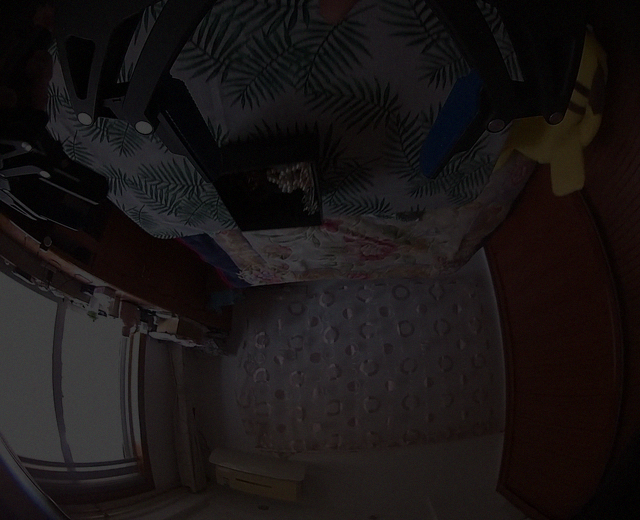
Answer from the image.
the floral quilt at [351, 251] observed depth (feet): 4.0
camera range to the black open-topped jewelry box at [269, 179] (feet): 1.0
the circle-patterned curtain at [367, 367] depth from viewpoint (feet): 6.0
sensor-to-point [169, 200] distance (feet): 1.2
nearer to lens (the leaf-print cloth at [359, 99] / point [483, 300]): leaf-print cloth at [359, 99]
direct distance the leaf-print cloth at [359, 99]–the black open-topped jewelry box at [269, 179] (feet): 0.5
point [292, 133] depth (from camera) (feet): 0.9
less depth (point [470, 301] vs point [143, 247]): point [143, 247]
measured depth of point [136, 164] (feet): 0.9
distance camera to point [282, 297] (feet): 7.3
